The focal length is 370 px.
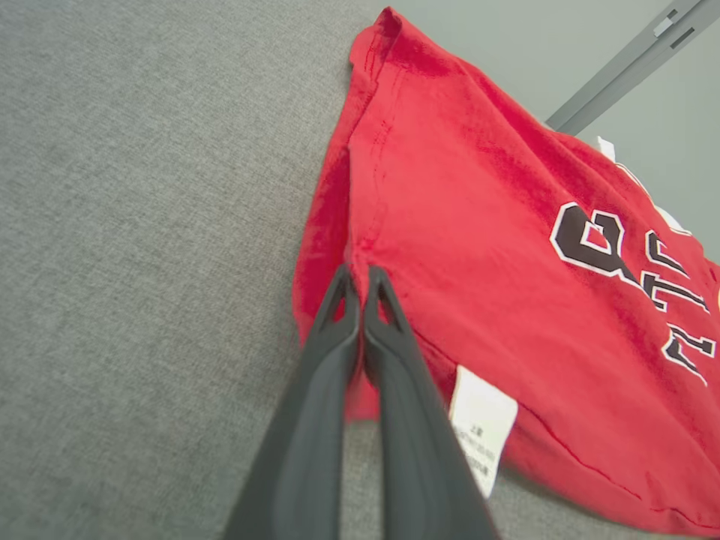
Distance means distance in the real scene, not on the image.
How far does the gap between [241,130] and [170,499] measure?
0.135 m

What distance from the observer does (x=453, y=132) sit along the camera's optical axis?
0.654 ft

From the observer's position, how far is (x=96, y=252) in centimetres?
10.9

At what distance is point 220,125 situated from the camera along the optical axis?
0.151 metres

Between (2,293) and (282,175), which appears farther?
(282,175)

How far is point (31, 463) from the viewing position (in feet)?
0.282

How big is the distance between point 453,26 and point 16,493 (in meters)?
0.690

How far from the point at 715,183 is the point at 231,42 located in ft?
2.824

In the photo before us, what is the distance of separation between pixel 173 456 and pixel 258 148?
0.118 meters

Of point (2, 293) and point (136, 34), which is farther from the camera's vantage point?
point (136, 34)

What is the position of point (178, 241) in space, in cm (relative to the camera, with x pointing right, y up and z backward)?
(-6.1, 0.9, -12.2)

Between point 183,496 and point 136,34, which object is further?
point 136,34

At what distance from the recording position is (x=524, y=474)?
0.147 meters

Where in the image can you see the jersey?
[508, 301]

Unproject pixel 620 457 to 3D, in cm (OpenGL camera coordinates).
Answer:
(11.2, -8.1, -15.7)

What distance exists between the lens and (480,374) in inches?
5.46

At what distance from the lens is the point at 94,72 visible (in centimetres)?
13.5

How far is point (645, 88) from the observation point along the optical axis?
583 millimetres
